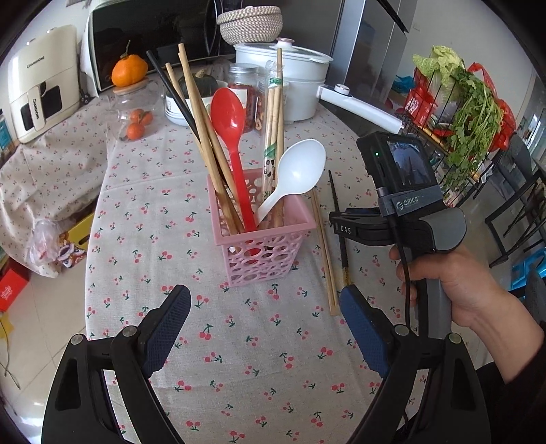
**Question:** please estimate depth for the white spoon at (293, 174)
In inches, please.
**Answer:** It's about 6.7 in away.

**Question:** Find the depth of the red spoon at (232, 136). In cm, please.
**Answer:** Around 15.4 cm.

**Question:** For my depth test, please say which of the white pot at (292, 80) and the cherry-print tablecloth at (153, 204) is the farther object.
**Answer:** The white pot is deeper.

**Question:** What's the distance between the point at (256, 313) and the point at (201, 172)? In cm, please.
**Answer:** Close to 23.7 cm.

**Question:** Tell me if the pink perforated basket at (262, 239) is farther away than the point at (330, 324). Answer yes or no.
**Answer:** No

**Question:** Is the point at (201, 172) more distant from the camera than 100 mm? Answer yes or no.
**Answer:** Yes

